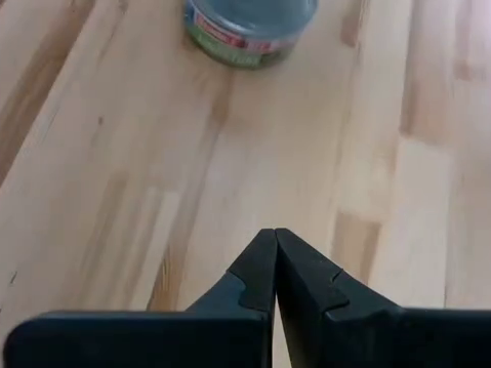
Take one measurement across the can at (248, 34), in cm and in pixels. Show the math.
Physical size: about 7.0 cm
Edge pixels: (189, 34), (300, 34)
Size in the image = 300 - 189 = 111 px
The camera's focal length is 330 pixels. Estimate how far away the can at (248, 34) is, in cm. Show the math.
Depth = focal length * physical size / size in the image = 330 * 7.0 / 111 = 20.8 cm
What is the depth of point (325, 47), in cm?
24.1
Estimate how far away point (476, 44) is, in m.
0.283
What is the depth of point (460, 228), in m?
0.228
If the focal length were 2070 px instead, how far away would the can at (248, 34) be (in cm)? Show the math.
Depth = focal length * physical size / size in the image = 2070 * 7.0 / 111 = 130.5 cm
